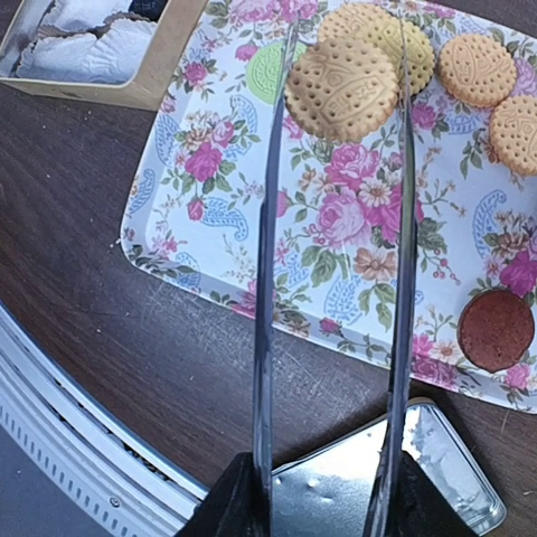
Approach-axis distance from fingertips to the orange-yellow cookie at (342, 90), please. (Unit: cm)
approx. 9.5 cm
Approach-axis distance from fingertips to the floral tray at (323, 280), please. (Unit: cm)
approx. 13.2 cm
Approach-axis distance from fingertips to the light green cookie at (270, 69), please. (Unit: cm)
approx. 17.6 cm
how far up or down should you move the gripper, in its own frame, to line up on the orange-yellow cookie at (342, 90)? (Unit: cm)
9.5 cm up
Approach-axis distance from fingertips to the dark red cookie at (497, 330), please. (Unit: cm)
approx. 9.2 cm
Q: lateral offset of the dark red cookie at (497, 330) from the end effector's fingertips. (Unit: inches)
3.6 in to the right
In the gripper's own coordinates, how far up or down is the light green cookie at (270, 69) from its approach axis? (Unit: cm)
11.2 cm up
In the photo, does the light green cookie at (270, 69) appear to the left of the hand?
yes
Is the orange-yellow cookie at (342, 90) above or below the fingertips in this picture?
above
